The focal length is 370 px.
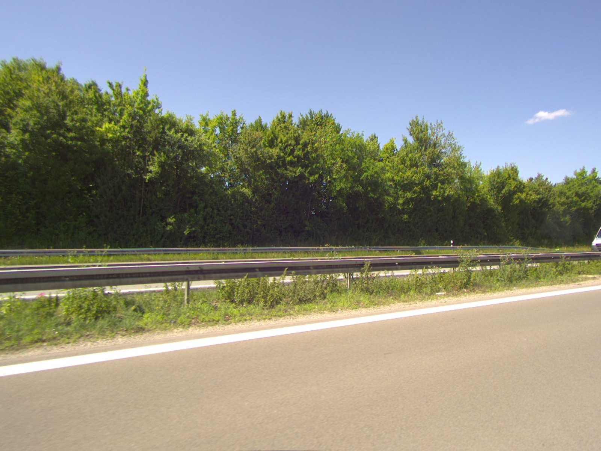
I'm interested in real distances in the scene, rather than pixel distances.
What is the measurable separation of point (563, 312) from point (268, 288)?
214 inches

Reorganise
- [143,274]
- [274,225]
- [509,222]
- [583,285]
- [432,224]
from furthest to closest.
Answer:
[509,222], [432,224], [274,225], [583,285], [143,274]

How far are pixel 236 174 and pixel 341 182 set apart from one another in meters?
10.6

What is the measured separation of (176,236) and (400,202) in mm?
25058

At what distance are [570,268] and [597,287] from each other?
13.5ft

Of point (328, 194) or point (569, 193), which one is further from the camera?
point (569, 193)

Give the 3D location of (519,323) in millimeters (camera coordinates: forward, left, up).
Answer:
(6154, -3553, -1524)

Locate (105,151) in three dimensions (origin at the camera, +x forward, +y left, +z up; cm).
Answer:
(2549, 1373, 501)

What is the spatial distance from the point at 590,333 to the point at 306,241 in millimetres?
29124

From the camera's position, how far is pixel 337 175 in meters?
34.0

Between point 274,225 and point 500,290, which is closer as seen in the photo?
point 500,290

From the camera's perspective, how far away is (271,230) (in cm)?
3305

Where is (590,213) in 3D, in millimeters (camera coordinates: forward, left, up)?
(67390, -50996, 2012)

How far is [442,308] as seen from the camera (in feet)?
23.6

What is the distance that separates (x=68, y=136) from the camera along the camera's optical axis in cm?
2331

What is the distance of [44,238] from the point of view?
2379 centimetres

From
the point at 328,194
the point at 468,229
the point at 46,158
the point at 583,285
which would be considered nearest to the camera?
the point at 583,285

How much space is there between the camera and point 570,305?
7.63 metres

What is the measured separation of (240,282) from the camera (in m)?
7.29

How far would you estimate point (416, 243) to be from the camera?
36.9 meters

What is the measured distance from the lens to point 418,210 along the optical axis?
43.1 m

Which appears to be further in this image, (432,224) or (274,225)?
(432,224)

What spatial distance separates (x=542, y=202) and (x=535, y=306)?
58.1 meters
